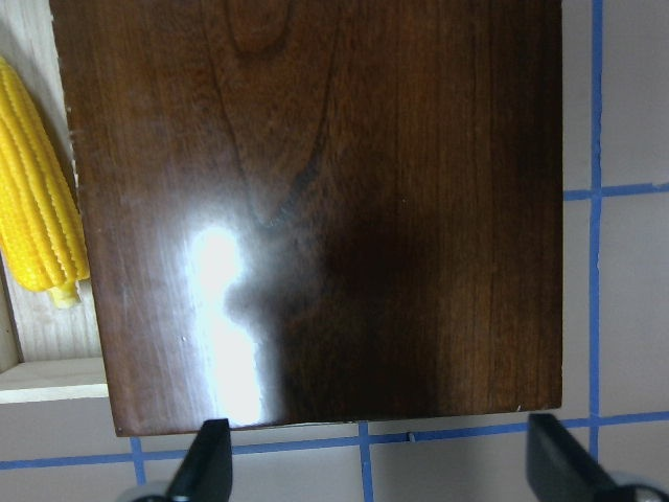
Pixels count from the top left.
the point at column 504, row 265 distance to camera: 0.27 metres
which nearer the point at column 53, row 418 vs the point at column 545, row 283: the point at column 545, row 283
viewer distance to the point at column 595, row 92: 0.45 metres
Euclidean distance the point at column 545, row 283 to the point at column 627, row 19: 0.33 metres
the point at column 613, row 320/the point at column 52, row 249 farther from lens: the point at column 613, row 320
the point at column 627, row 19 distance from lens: 0.44 metres
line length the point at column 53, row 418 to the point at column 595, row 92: 0.64 metres
